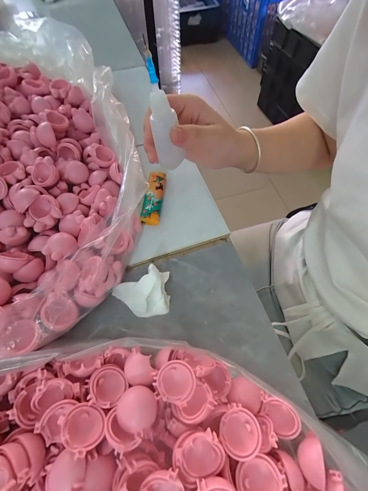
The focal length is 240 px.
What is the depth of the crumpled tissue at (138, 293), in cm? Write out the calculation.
Edges: (112, 295), (169, 295)
True size ~ 5.8 cm
Size in pixels = 169 - 112 = 57 px
Distance = focal length * true size / size in pixels = 240 * 5.8 / 57 = 24.4 cm
